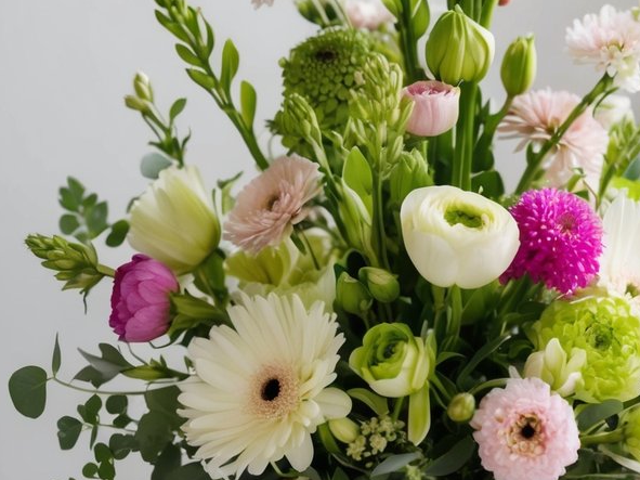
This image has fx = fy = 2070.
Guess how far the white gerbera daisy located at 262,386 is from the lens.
~45.2 in
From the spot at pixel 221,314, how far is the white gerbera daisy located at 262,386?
~3.3 in
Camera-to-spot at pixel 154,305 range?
~46.9 in
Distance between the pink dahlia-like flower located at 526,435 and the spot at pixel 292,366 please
~5.3 in
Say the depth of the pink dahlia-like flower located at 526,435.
~44.5 in
